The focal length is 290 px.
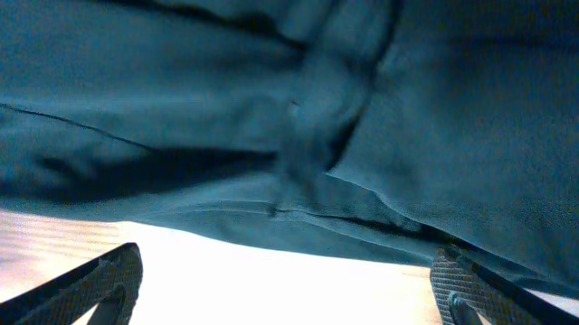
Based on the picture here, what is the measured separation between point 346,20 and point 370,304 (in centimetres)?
20.5

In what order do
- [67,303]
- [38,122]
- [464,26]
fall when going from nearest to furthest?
[67,303], [464,26], [38,122]

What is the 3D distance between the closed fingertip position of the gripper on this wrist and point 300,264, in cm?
12.4

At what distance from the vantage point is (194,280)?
22.9 centimetres

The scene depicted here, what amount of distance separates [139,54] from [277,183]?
88 millimetres

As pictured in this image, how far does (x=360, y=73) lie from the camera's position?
0.133m

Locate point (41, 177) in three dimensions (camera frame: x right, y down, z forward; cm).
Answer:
(-13.6, 0.9, 16.0)

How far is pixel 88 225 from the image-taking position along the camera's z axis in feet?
0.686

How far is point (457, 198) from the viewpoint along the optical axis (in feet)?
0.501

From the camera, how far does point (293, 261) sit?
21.0 centimetres

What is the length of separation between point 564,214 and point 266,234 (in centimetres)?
16.5

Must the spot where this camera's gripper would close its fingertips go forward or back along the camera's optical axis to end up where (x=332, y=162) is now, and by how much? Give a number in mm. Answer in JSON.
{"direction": "forward", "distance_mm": 58}

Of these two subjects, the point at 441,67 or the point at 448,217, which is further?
the point at 448,217

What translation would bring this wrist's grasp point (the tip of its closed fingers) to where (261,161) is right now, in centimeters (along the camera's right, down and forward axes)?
(-1.3, -3.5, 5.8)

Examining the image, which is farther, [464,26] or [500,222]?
[500,222]

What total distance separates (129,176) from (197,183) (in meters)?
0.039

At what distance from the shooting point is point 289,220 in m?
0.174

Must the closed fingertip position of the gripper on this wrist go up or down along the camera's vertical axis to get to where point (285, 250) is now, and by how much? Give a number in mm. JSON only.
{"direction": "down", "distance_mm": 26}

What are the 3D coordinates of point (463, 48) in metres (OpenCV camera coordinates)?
(0.078, -0.050, 0.128)

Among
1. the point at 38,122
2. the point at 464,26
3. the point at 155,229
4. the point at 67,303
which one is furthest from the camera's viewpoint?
the point at 155,229

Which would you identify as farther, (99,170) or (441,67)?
(99,170)

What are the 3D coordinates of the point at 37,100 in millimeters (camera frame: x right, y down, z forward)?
(-118, -29, 138)

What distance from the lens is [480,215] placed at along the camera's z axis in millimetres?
156

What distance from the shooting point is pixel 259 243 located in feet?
0.635

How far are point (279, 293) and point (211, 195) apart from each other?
0.385 feet

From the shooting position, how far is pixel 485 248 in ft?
0.539
